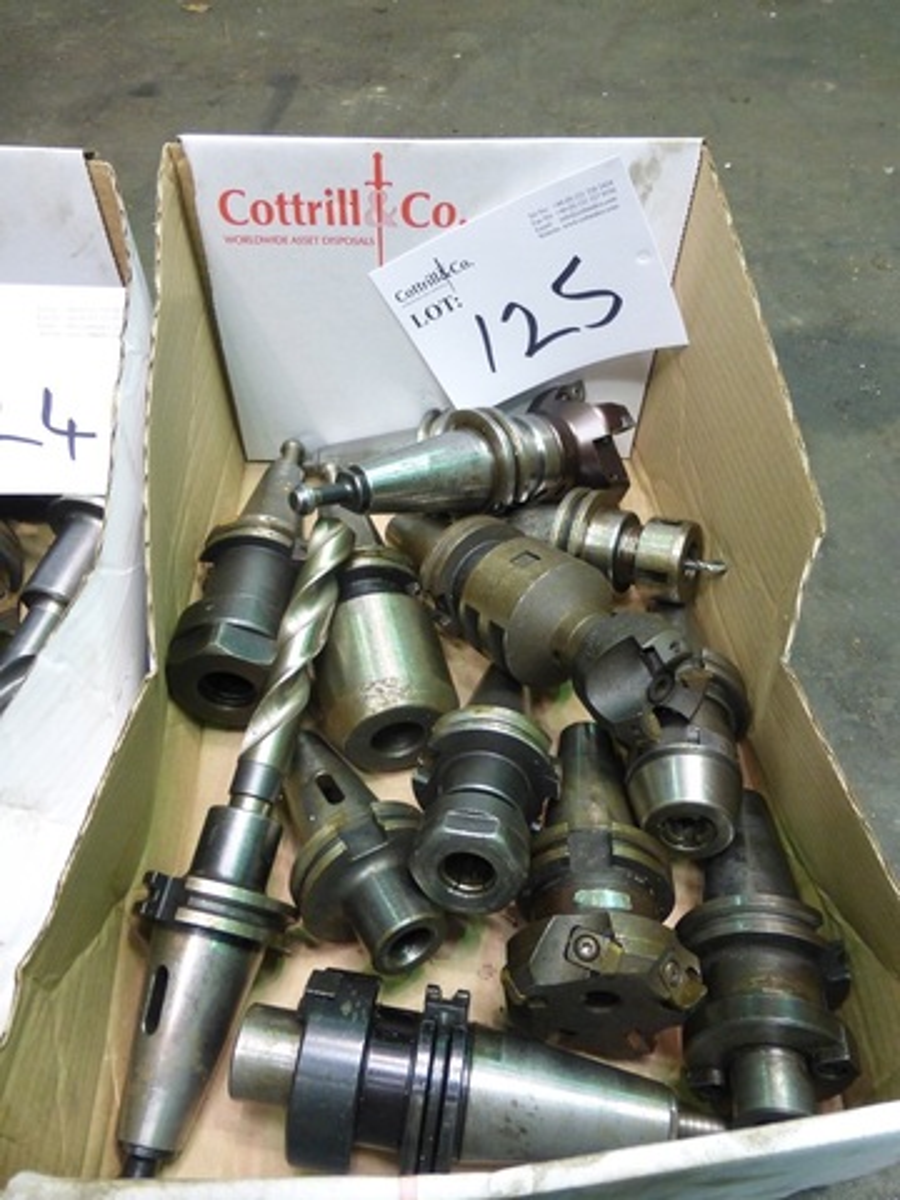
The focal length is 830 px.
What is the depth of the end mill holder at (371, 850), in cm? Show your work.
Opposite edges: (314, 731), (377, 971)
True size ≈ 10.7 cm
Size in pixels = √((377 − 314)² + (971 − 731)²) = 248 px
Distance from the camera = focal length × true size / size in pixels = 830 × 10.7 / 248 = 35.8 cm
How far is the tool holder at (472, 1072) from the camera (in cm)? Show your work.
Opposite edges: (233, 1098), (705, 1117)
True size ≈ 16.6 cm
Size in pixels = √((705 − 233)² + (1117 − 1098)²) = 472 px
Distance from the camera = focal length × true size / size in pixels = 830 × 16.6 / 472 = 29.2 cm
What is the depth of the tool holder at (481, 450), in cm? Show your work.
Opposite edges: (291, 495), (621, 463)
True size ≈ 18.1 cm
Size in pixels = √((621 − 291)² + (495 − 463)²) = 332 px
Distance from the camera = focal length × true size / size in pixels = 830 × 18.1 / 332 = 45.3 cm
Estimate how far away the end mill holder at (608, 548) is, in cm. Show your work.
Opposite edges: (518, 510), (719, 577)
True size ≈ 11.8 cm
Size in pixels = √((719 − 518)² + (577 − 510)²) = 212 px
Distance from the camera = focal length × true size / size in pixels = 830 × 11.8 / 212 = 46.2 cm
